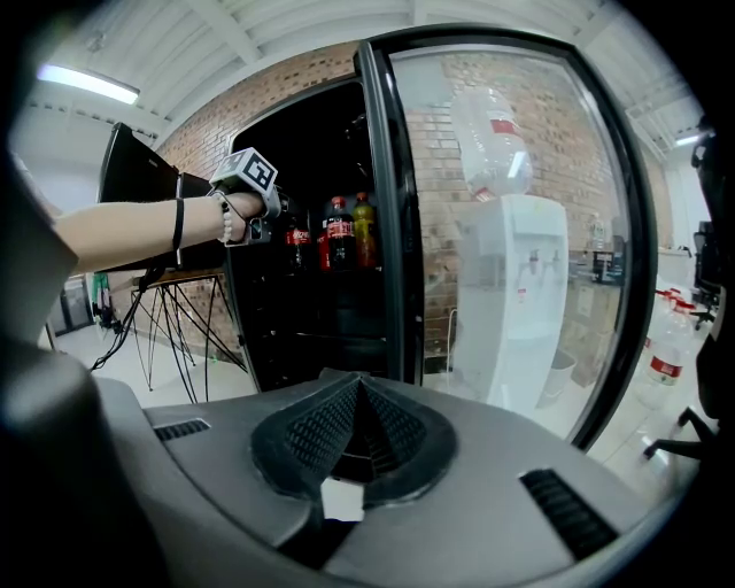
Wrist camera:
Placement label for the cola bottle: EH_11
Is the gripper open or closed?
Mostly closed, with the jaws meeting at the far end
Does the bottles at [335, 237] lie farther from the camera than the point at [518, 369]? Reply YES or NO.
NO.
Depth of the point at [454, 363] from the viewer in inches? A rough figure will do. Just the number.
32
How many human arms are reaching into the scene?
One arm
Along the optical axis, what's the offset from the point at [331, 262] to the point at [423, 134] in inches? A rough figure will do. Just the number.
15
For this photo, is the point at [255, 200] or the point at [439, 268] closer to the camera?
point at [255, 200]
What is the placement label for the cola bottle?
The placement label for the cola bottle is EH_11.
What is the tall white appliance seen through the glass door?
It is a water dispenser.
